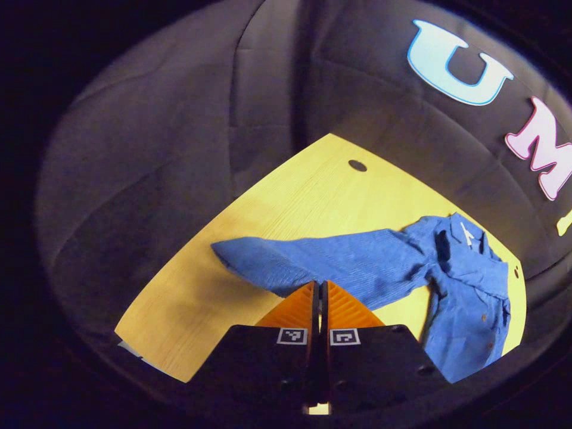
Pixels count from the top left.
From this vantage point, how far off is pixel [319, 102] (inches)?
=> I'd estimate 19.6 in.
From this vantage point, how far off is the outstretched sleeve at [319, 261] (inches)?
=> I'd estimate 10.5 in.
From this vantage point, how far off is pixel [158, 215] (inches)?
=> I'd estimate 21.4 in.
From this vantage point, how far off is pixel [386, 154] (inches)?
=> I'd estimate 20.3 in.
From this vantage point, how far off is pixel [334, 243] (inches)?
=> I'd estimate 11.6 in.
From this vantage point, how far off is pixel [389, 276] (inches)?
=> I'd estimate 10.1 in.
